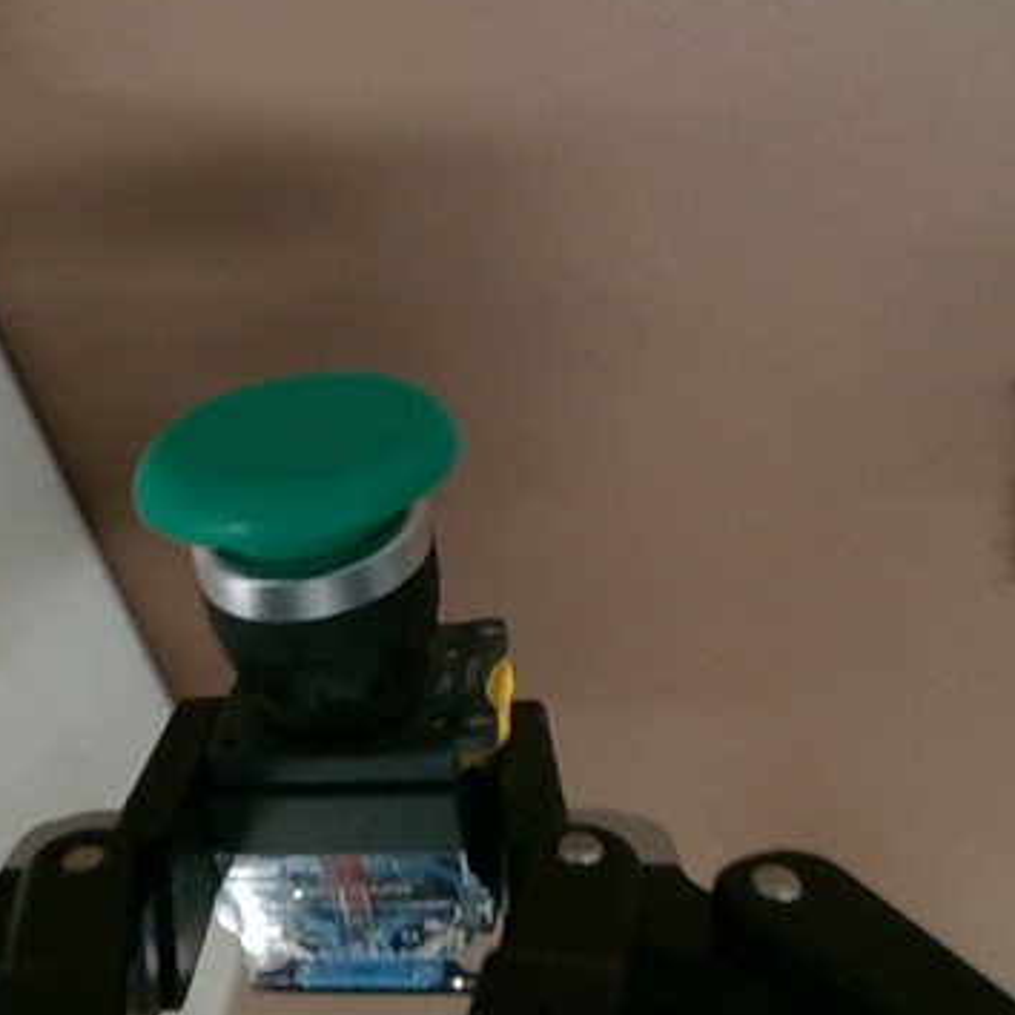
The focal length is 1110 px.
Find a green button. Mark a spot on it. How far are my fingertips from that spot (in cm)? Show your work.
Where the fingertips would meet: at (358, 758), depth ≈ 16.4 cm
Green button: at (288, 477), depth ≈ 12.2 cm
Forward = object depth - fingertip depth = 12.2 - 16.4 = -4.2 cm
Right of the fingertips ≈ -0.5 cm
Down from the fingertips ≈ -4.6 cm
Distance = sqrt(forward^2 + right^2 + down^2) = sqrt((-4.2)^2 + (-0.5)^2 + (-4.6)^2) = 6.2 cm
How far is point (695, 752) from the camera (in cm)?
42.1
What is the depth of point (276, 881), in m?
0.138
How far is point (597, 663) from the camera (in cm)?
41.2
